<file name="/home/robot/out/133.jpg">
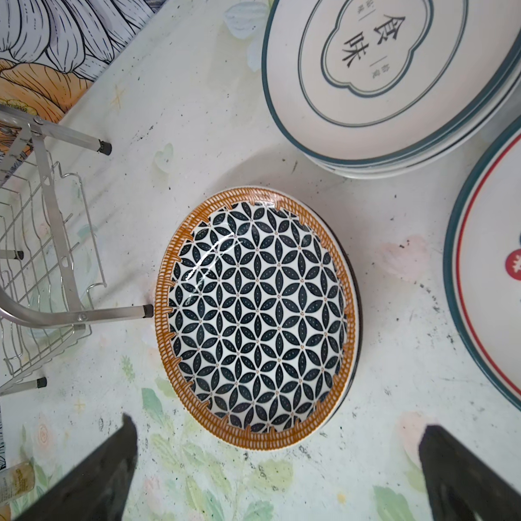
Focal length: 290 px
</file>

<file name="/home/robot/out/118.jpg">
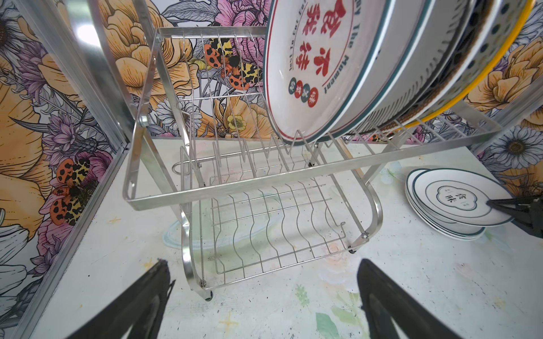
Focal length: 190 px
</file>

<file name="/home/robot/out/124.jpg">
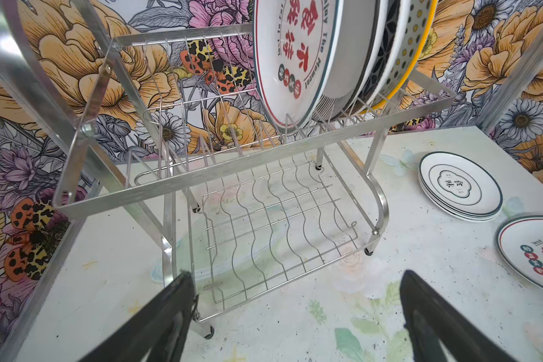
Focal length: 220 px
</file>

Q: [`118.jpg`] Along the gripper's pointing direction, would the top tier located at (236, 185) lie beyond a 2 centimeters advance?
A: Yes.
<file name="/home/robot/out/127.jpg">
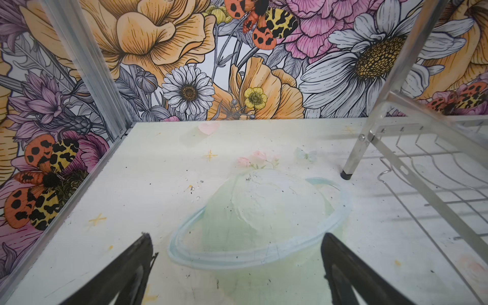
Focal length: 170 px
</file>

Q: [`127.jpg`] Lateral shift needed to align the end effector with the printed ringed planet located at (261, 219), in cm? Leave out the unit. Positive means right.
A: 3.6
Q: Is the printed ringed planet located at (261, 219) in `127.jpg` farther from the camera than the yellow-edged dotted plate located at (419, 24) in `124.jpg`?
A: Yes.
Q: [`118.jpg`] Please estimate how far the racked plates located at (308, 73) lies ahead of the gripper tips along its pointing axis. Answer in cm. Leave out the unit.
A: 15.8
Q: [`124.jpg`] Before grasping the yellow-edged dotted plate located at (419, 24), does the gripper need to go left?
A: No.
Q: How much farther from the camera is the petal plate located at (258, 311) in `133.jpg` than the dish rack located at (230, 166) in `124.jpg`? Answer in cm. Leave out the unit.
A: 13.1
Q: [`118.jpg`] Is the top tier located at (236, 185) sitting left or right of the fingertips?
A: left
